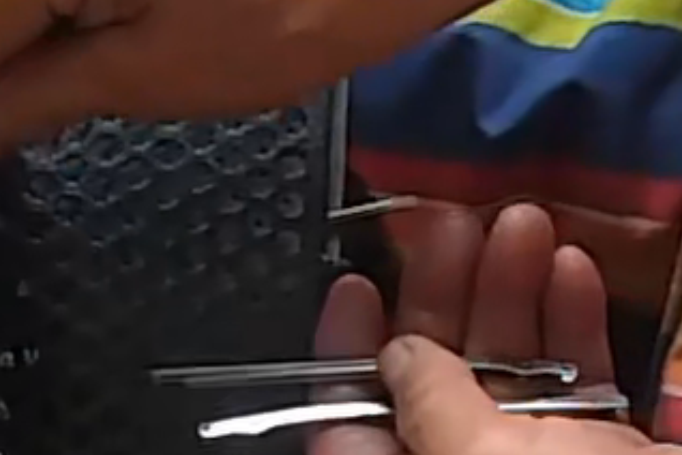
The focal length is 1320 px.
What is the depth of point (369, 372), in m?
0.331
